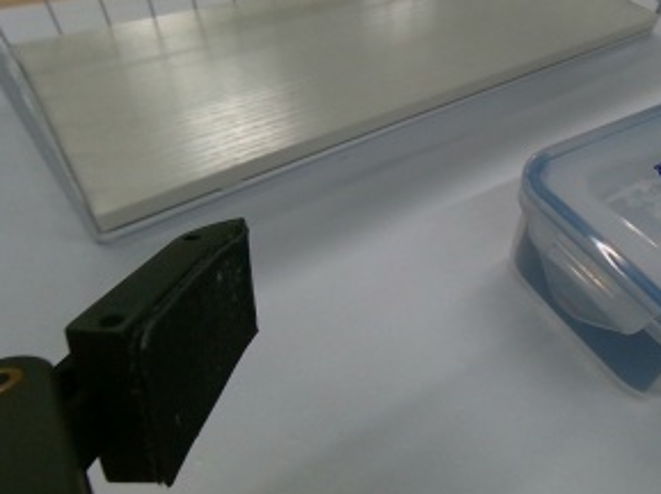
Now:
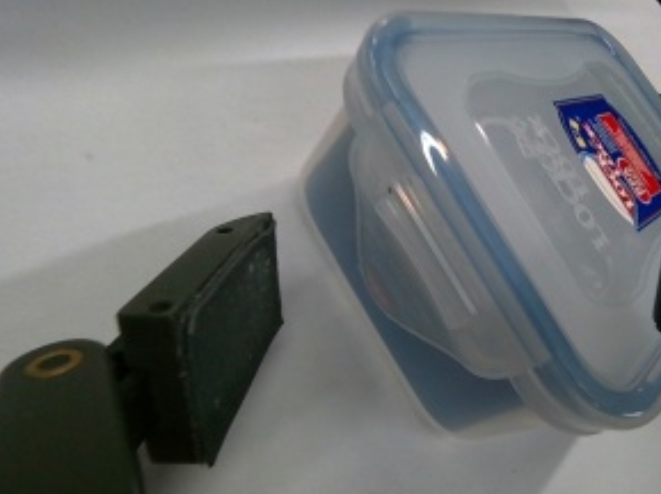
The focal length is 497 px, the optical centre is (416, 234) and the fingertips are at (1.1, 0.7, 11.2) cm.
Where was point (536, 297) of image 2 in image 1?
[646, 279]
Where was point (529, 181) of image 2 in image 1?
[640, 220]
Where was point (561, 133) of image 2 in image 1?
out of view
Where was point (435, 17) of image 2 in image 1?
[563, 144]
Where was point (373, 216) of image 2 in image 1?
[551, 263]
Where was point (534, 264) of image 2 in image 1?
[644, 263]
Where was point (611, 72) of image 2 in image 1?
out of view
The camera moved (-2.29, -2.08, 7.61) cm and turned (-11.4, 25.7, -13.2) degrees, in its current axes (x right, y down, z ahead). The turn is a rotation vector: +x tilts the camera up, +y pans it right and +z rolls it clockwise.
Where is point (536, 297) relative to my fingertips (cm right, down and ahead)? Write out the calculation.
Match in image 1: (646, 279)
Lens distortion: small
With the camera's turn undone = (646, 279) rotated by (11.4, -25.7, 13.2) degrees = (406, 202)
Parallax in x = 406 - 536 = -130 px
Pixels from centre = 406 - 416 = -10 px
Depth = (focal length × move right - pixels from centre × move ahead) / parallax = (497 × (-2.29) - (-10) × 7.61) / (-130) = (-1138.13 - (-76.1)) / (-130) = -1062.03 / (-130) = 8.2 cm
Right of the camera = (x - centre x) × depth / focal length = (536 - 416) × 8.2 / 497 = 2.0 cm
Down from the camera = (y - centre y) × depth / focal length = (297 - 234) × 8.2 / 497 = 1.0 cm
Offset = (right, down, depth) - fingertips = (2.0, 1.0, 8.2) - (1.1, 0.7, 11.2) = (0.9, 0.3, -3.0) cm
Is that point where the fingertips would close? maybe
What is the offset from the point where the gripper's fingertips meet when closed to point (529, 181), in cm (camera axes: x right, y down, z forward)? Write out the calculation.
Match in image 1: (640, 220)
Lens distortion: small
With the camera's turn undone = (640, 220) rotated by (11.4, -25.7, 13.2) degrees = (415, 148)
Parallax in x = 415 - 529 = -114 px
Pixels from centre = 415 - 416 = -1 px
Depth = (focal length × move right - pixels from centre × move ahead) / parallax = (497 × (-2.29) - (-1) × 7.61) / (-114) = (-1138.13 - (-7.61)) / (-114) = -1130.52 / (-114) = 9.9 cm
Right of the camera = (x - centre x) × depth / focal length = (529 - 416) × 9.9 / 497 = 2.3 cm
Down from the camera = (y - centre y) × depth / focal length = (181 - 234) × 9.9 / 497 = -1.1 cm
Offset = (right, down, depth) - fingertips = (2.3, -1.1, 9.9) - (1.1, 0.7, 11.2) = (1.2, -1.8, -1.3) cm
Is that point where the fingertips would close? no
